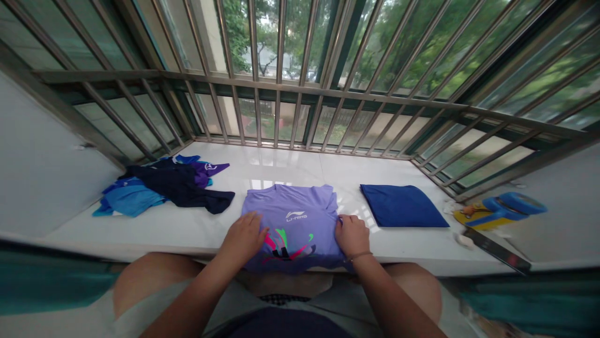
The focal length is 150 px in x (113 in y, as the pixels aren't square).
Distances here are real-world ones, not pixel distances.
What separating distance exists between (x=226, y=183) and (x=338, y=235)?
45.92 inches

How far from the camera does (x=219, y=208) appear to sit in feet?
1.67

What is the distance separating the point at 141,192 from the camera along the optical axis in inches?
18.65

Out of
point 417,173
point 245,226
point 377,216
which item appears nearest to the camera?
point 245,226

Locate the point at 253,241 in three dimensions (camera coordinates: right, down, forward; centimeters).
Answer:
(-10.6, 25.8, 36.9)

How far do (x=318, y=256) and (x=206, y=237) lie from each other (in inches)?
13.72

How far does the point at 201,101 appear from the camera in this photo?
6.295 ft

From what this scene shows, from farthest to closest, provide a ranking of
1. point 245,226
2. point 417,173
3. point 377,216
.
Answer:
point 417,173
point 377,216
point 245,226

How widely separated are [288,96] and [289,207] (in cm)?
65.7

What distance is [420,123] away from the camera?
2.580 feet

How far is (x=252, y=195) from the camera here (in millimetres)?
577

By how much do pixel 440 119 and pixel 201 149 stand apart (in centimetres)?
142.4

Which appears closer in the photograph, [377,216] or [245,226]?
[245,226]

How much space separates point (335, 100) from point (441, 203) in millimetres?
805

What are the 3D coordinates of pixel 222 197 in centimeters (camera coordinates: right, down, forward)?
(-27.1, 16.3, 53.4)

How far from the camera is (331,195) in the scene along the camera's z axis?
61.9 cm

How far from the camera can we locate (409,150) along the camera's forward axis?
991 mm

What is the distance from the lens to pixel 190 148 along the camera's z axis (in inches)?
37.59

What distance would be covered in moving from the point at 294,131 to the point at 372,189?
564mm

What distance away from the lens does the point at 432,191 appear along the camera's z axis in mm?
781

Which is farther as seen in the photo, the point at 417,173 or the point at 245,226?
the point at 417,173

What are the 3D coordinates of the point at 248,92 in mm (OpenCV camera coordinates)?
(-228, -460, 703)

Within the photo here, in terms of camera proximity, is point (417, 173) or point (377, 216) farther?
point (417, 173)
